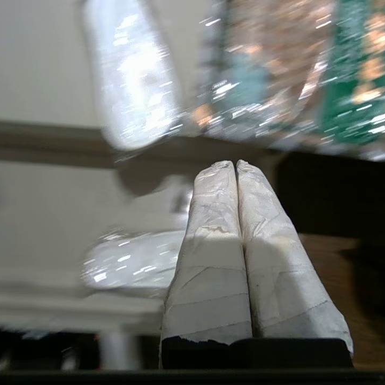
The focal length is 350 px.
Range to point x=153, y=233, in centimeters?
67.4 centimeters
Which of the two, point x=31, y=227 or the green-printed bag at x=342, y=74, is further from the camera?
Point x=31, y=227
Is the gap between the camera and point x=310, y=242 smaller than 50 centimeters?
No
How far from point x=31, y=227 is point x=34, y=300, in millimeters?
196 millimeters
